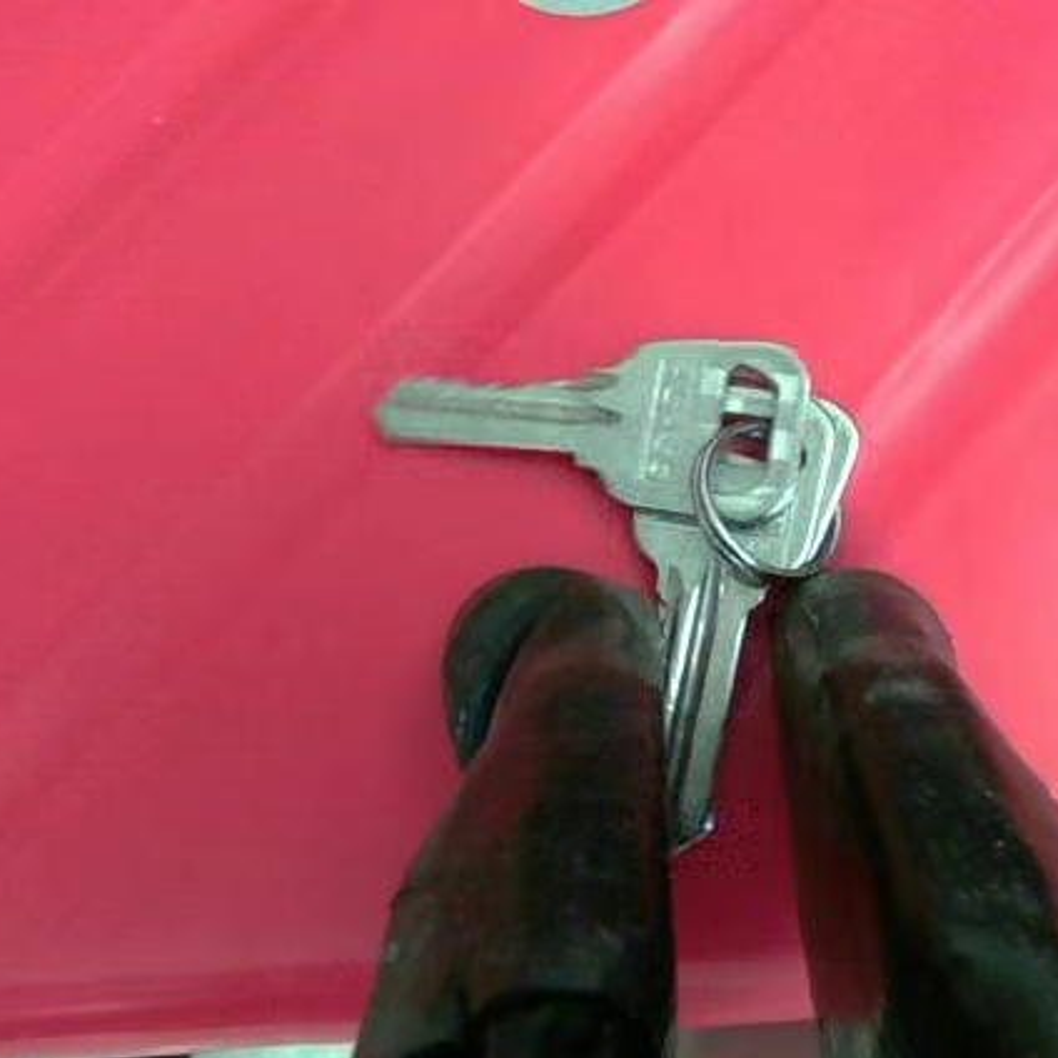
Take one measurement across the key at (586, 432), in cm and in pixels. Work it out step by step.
Actual size: about 4.6 cm
Edges: (383, 432), (804, 432)
Apparent size = 804 - 383 = 421 px
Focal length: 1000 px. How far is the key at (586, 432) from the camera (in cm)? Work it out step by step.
Distance = focal length * actual size / apparent size = 1000 * 4.6 / 421 = 10.9 cm
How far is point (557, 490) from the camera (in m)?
0.11
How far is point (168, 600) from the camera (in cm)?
10.5
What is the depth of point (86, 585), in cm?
10.7
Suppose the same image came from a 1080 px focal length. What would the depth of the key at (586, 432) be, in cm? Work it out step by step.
Distance = focal length * actual size / apparent size = 1080 * 4.6 / 421 = 11.8 cm
